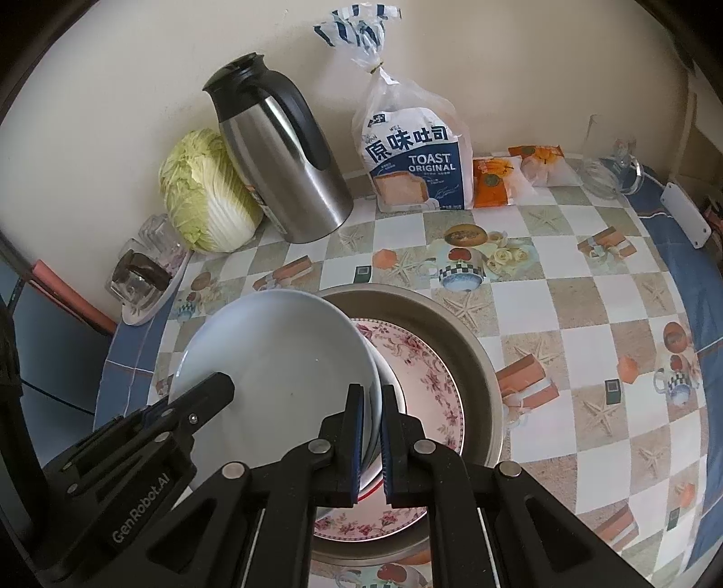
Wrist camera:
the point at (561, 201) distance to camera (cm) ... 30
point-to-point distance the floral plate at (420, 376)–the point at (510, 407) (cm) ... 9
the floral plate at (420, 376) range from camera (cm) ... 22
camera depth of the point at (247, 233) (cm) ... 40
the point at (218, 508) camera depth (cm) ... 5
farther target (the point at (176, 192), the point at (330, 343)) ... point at (176, 192)
